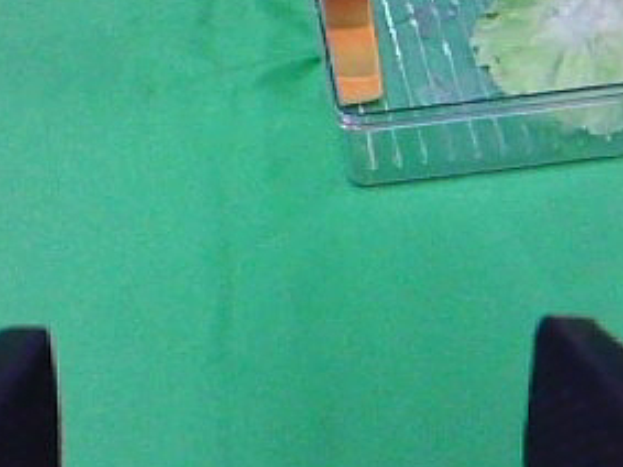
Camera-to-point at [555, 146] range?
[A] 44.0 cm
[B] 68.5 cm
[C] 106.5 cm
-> A
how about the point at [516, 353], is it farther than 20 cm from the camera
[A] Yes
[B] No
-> A
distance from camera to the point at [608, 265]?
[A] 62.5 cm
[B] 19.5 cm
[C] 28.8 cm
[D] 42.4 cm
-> D
